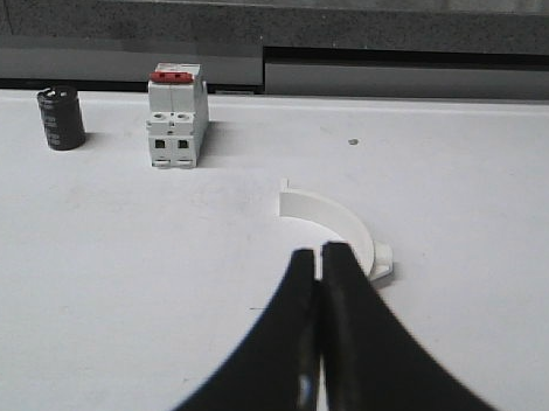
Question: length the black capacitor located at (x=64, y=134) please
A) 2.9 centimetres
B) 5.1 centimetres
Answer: B

